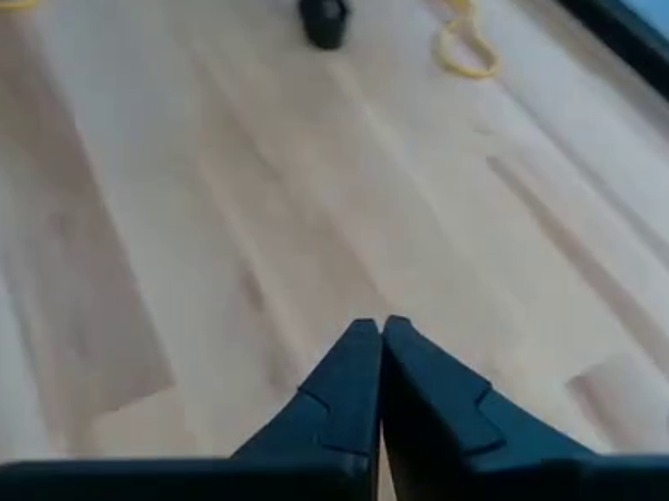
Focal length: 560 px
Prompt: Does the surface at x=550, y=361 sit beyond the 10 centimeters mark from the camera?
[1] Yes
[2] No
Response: 1

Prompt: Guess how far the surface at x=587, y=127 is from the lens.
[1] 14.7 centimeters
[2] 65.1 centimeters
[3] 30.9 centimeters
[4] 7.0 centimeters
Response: 3

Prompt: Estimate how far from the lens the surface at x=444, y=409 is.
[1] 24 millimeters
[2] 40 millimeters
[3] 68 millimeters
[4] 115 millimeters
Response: 3

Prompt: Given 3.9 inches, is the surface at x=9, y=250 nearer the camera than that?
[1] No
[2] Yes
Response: 1

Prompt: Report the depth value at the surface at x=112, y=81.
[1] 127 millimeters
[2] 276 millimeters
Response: 2

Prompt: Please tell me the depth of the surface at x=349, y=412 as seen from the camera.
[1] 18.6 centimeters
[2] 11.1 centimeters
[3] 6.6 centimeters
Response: 3

